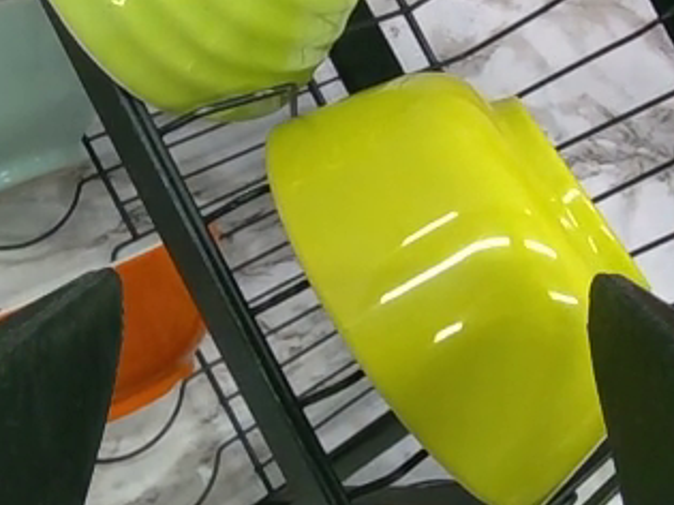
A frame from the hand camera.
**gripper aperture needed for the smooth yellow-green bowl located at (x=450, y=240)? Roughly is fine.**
~0.09 m

